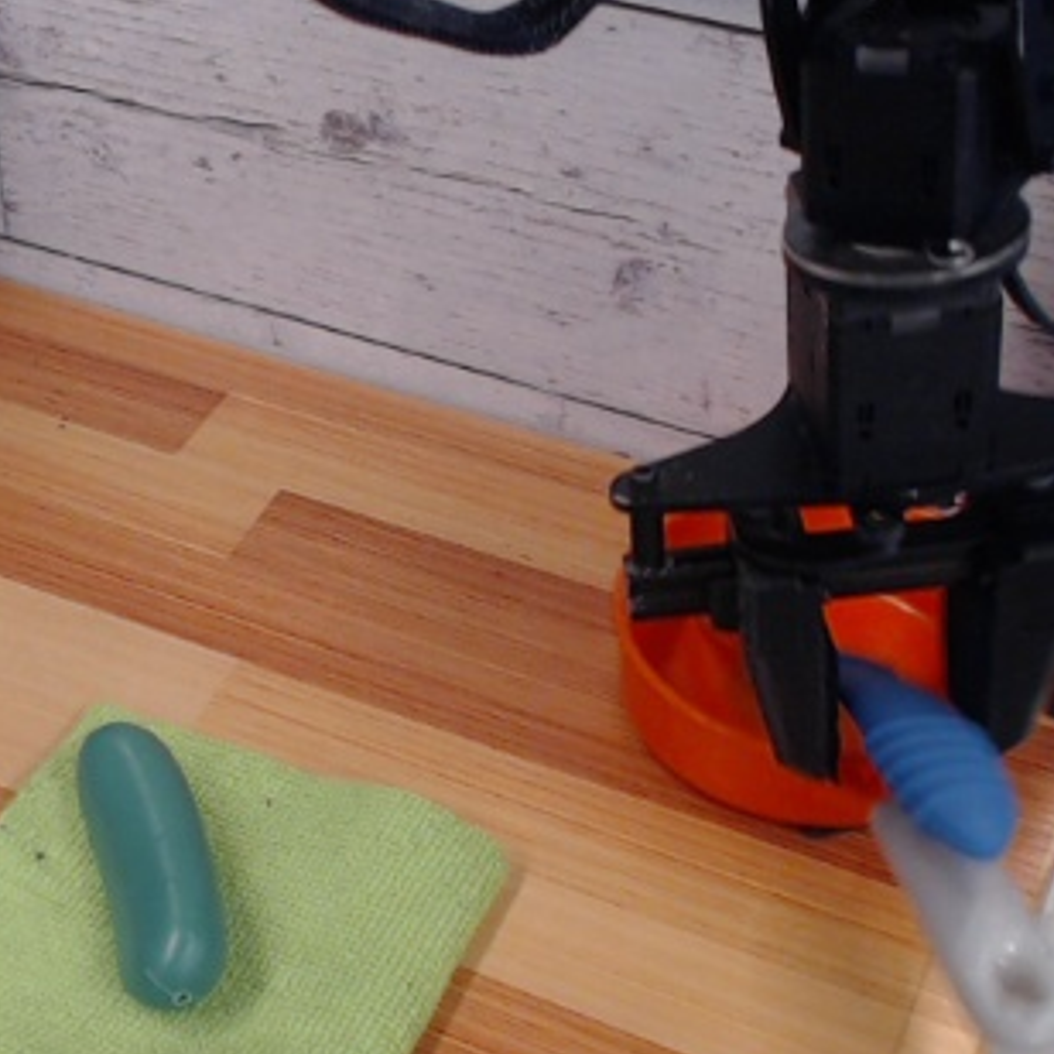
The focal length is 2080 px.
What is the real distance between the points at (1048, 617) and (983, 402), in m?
0.047
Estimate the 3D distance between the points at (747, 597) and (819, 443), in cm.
3.1
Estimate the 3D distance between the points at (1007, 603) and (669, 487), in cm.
6.7
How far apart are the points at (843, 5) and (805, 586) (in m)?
0.102
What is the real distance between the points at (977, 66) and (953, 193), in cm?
2.0
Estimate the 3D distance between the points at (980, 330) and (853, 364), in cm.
2.1
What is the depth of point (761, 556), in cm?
38.7
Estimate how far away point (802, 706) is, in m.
0.400
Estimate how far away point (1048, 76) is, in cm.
32.9
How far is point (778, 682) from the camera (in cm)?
39.6
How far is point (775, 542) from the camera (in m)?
0.388
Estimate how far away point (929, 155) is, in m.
0.334
